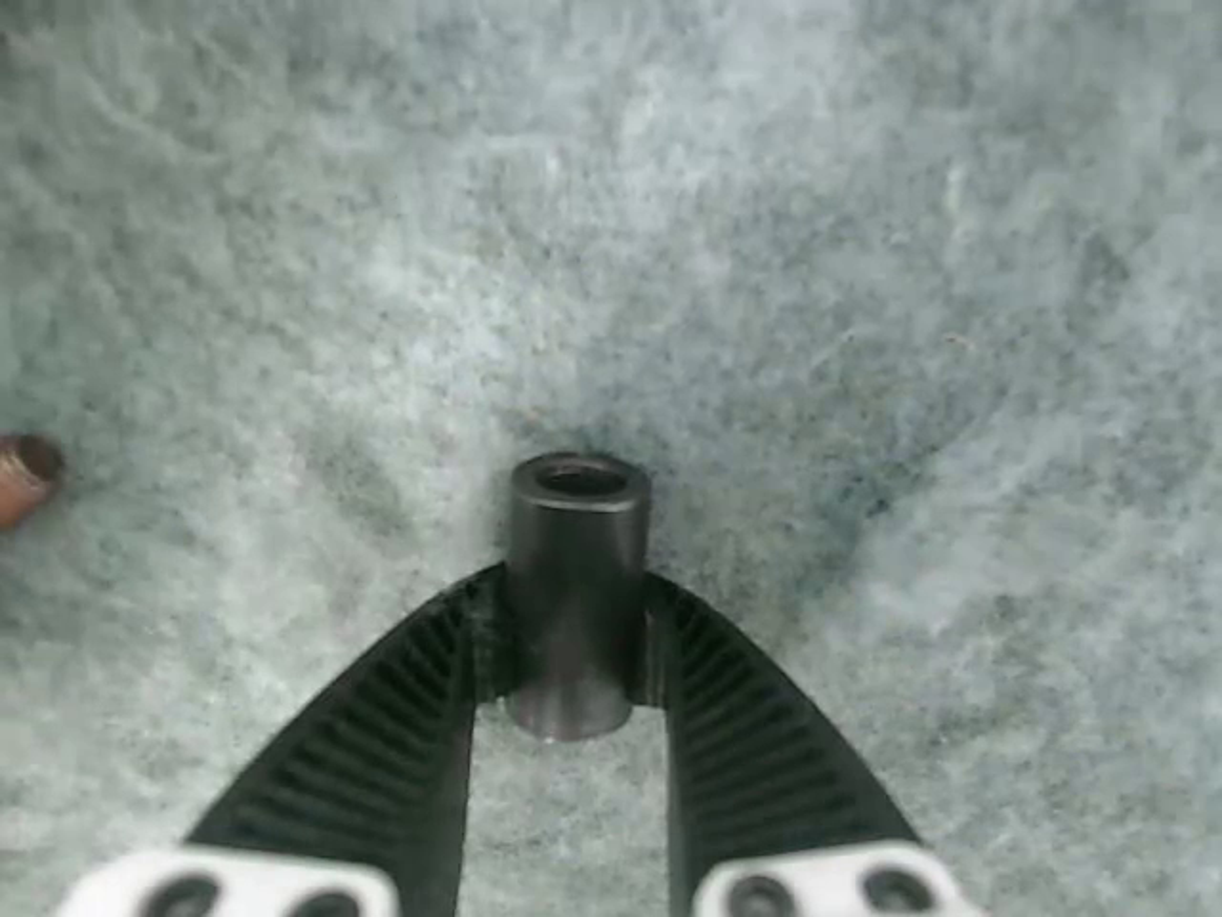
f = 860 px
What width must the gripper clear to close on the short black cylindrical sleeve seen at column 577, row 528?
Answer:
17 mm
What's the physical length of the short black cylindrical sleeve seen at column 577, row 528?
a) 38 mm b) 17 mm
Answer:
a) 38 mm
